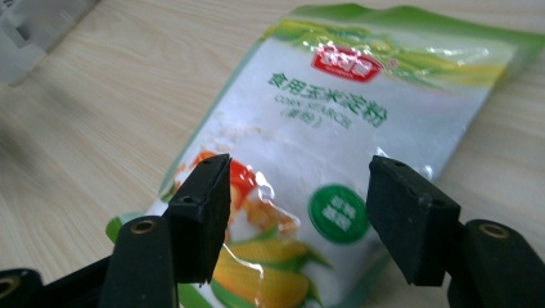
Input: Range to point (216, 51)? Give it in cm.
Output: 23.4
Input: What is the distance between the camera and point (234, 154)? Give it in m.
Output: 0.134
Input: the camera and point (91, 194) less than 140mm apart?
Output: no
